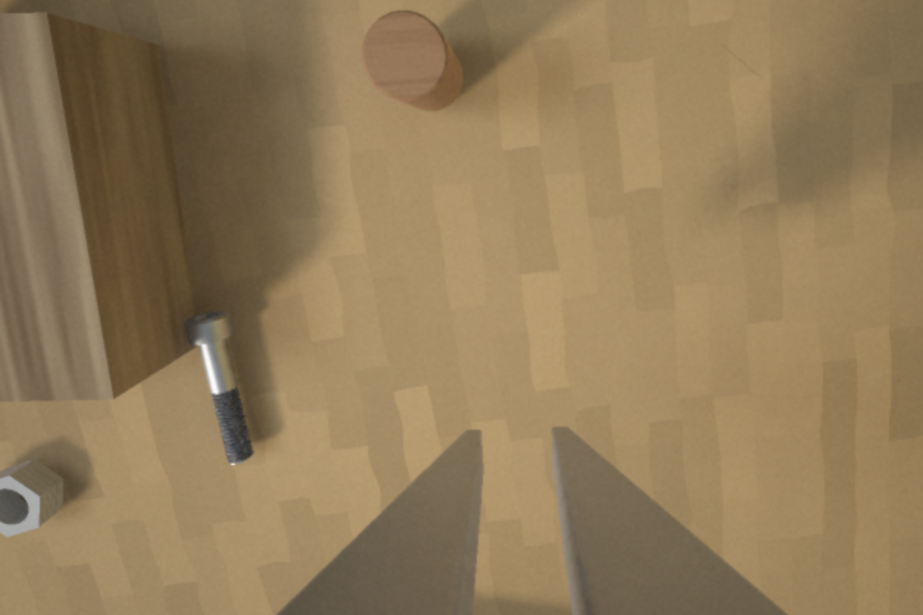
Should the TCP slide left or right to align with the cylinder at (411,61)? left
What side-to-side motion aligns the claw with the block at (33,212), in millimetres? left 112 millimetres
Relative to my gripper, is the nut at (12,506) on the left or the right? left
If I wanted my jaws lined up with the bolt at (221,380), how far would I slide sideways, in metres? left 0.089 metres
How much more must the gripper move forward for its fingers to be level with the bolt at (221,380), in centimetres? 5.0 centimetres
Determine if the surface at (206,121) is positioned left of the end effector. yep
